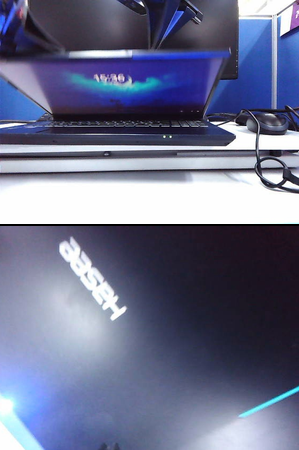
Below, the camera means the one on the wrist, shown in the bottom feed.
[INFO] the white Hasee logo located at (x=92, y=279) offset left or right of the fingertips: left by 2.7 centimeters
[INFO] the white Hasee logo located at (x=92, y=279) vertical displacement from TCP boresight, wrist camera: up by 2.8 centimeters
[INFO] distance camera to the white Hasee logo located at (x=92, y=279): 20.3 centimeters
